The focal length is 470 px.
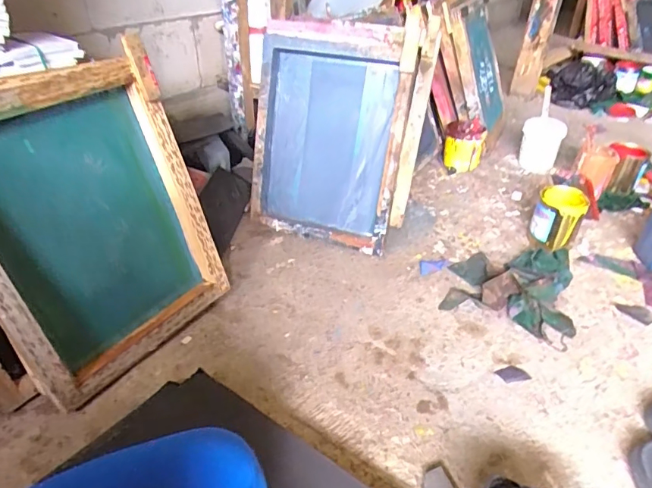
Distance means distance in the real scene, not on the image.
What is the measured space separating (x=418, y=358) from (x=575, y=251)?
515mm

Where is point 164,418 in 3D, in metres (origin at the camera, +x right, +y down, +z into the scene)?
(-0.255, 0.275, 0.737)

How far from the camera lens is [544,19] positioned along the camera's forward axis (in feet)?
5.49

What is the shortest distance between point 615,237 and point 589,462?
2.113 ft

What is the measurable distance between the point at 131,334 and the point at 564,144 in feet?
4.52

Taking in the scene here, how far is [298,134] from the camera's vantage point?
1.12 m

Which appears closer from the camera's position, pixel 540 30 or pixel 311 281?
pixel 311 281

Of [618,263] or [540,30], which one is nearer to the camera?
[618,263]

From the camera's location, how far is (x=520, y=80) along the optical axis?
1.78m

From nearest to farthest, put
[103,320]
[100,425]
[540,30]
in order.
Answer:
[100,425]
[103,320]
[540,30]

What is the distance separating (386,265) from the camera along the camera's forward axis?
1075mm

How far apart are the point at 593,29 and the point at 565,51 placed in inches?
6.10

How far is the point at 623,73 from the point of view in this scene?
188.2cm

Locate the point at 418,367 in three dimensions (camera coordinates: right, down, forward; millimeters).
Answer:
(168, 223, 846)

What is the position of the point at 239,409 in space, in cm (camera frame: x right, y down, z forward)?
(-13.3, 25.7, 72.5)

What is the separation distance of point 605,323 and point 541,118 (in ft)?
2.44

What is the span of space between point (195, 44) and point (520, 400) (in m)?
1.19

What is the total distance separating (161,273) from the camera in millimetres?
902

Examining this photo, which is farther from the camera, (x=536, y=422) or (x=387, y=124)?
(x=387, y=124)

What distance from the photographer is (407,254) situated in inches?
43.35

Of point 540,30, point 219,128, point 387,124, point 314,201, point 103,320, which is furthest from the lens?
point 540,30

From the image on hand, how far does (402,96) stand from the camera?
3.169ft

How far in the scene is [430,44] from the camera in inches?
40.82
